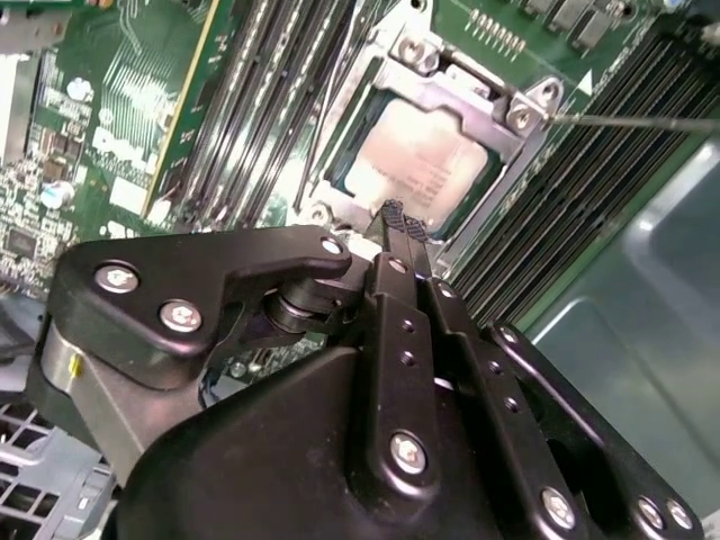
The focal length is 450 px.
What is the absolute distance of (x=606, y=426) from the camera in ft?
0.32

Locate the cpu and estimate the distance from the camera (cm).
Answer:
[426, 168], 16.6 cm

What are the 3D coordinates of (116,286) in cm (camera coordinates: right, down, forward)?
(-3.7, 0.3, 6.9)

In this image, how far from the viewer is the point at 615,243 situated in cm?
18.6

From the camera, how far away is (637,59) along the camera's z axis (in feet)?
0.49

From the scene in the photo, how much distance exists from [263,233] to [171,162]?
0.222 ft

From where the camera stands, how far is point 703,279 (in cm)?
14.8

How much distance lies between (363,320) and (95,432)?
0.05 metres

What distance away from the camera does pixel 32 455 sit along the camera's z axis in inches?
8.50

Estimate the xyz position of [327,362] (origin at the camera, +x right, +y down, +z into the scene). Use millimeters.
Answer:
(-6, 17, 82)

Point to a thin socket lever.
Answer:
(630, 119)

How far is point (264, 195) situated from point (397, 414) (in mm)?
129

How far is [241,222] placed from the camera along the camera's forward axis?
18.3 cm

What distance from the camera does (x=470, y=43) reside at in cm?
15.2

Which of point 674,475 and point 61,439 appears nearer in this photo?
point 674,475

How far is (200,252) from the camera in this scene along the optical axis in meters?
0.09

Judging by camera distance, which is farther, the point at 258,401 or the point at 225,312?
the point at 225,312

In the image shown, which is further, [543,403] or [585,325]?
[585,325]

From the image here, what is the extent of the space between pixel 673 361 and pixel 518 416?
0.318ft

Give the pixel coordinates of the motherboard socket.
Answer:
(520, 113)
